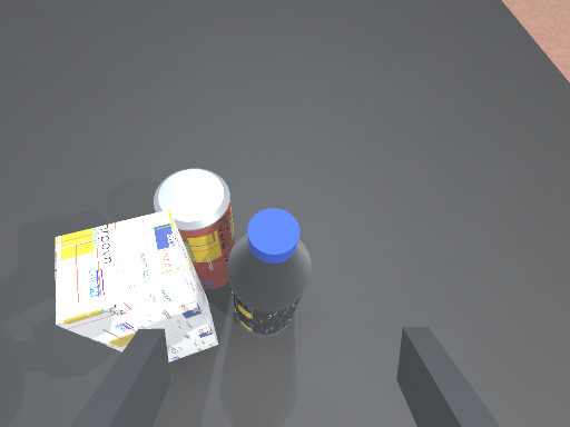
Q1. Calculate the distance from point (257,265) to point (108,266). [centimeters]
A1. 7.9

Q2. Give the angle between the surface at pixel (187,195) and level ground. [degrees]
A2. 0

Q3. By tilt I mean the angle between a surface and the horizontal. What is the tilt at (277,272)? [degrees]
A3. 63

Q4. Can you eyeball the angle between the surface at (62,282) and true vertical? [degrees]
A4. 89

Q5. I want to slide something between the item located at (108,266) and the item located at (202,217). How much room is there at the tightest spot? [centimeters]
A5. 1.0

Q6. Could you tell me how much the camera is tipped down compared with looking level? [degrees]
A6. 58

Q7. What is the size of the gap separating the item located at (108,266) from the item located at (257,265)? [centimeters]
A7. 2.3

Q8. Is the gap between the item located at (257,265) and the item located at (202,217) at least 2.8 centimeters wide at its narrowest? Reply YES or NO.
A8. NO

